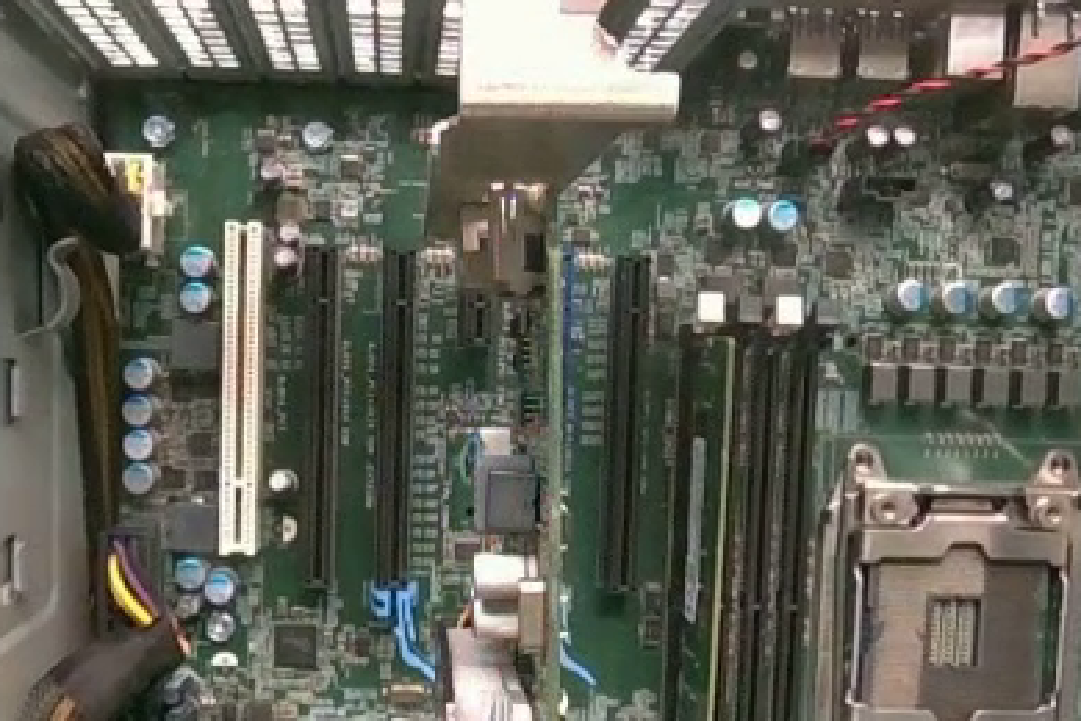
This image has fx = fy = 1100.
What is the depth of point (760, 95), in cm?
28.8
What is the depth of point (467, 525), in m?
0.30
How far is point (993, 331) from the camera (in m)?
0.30
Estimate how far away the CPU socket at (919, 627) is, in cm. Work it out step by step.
Physical span ≈ 7.5 cm
Endpoints: (816, 623), (1079, 634)
Span in pixels = √((1079 - 816)² + (634 - 623)²) = 263 px
Distance = focal length × physical span / span in pixels = 1100 × 7.5 / 263 = 31.4 cm
